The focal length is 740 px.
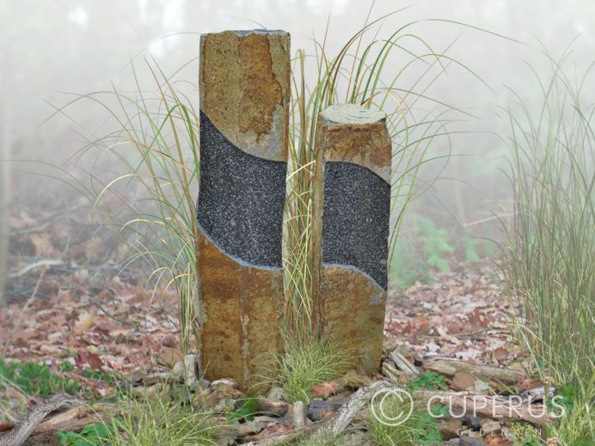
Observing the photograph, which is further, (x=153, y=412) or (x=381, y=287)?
(x=381, y=287)

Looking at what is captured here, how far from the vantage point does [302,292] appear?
321 centimetres

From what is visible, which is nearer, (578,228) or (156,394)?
(156,394)

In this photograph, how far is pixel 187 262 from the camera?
10.6ft

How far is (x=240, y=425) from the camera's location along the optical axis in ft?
9.06

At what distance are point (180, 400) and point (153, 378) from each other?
28.1 inches

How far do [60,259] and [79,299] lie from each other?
0.55 m

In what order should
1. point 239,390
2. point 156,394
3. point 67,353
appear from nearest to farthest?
point 156,394 < point 239,390 < point 67,353

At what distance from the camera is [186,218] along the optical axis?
3.30 m

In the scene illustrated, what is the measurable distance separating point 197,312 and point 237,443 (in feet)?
2.41

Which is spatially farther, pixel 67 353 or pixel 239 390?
pixel 67 353

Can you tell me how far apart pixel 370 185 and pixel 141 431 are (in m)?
1.31

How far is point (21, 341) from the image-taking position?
4438mm

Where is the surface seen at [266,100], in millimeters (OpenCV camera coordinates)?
(-122, -475, 2883)

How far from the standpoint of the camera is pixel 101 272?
5.40 metres

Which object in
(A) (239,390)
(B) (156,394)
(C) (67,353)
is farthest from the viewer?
(C) (67,353)

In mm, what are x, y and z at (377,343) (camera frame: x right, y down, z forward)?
(342, 517, 3182)

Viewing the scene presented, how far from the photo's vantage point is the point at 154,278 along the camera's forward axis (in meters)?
4.90

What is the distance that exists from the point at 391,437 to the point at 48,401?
1347 mm

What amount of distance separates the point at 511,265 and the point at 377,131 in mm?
999

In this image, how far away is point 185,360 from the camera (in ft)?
10.5

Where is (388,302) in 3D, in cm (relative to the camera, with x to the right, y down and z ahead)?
(63, 55, 512)

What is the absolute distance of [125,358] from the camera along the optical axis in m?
3.98
